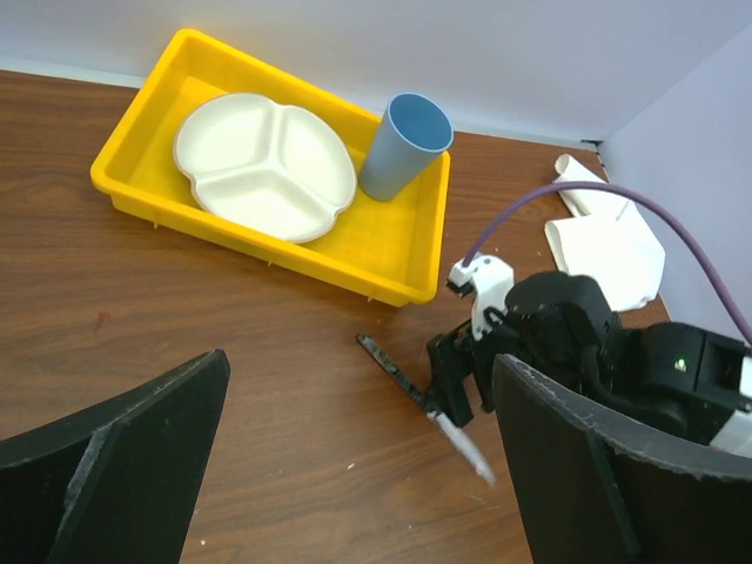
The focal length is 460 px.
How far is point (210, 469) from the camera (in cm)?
42.1
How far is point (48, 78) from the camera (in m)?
0.508
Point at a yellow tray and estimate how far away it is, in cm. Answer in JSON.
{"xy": [380, 253], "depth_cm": 59.7}
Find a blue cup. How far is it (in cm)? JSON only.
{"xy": [416, 132], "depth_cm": 58.4}
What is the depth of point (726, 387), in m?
0.306
